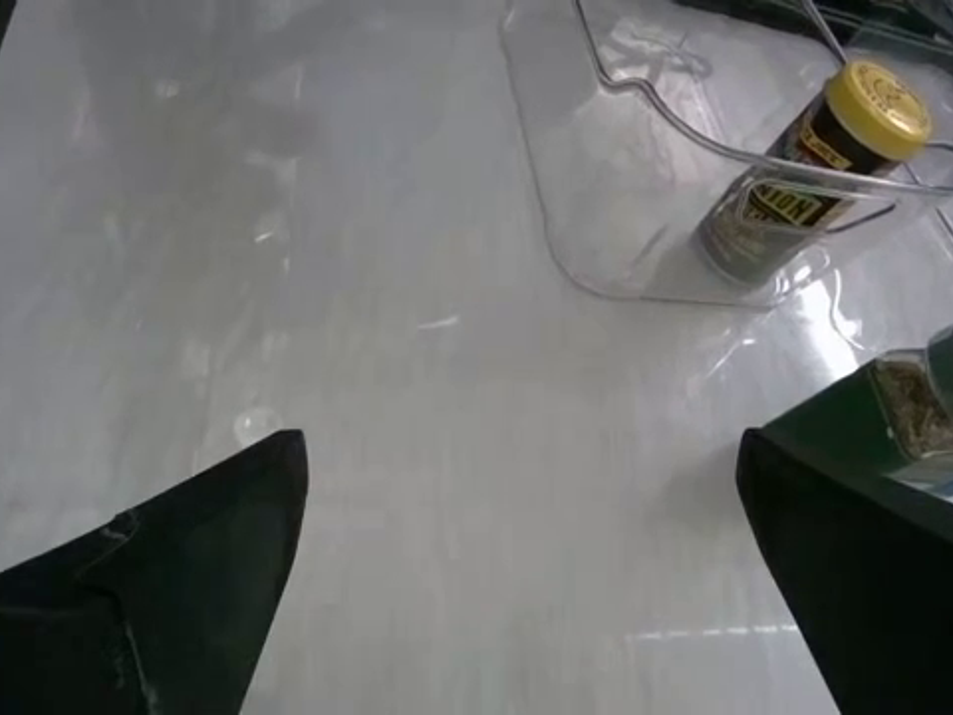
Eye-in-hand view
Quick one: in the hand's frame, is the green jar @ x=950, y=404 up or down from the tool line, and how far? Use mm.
Shift 34 millimetres down.
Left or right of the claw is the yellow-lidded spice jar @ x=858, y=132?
Right.
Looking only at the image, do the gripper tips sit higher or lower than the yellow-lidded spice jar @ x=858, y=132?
The gripper tips are lower in the image.
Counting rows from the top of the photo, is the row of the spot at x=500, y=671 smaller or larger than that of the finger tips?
The row number is larger for the spot at x=500, y=671.
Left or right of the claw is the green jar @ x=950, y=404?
Right.
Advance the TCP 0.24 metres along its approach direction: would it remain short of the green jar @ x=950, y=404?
no
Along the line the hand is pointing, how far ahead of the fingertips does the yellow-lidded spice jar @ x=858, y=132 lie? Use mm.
Looks like 190 millimetres.
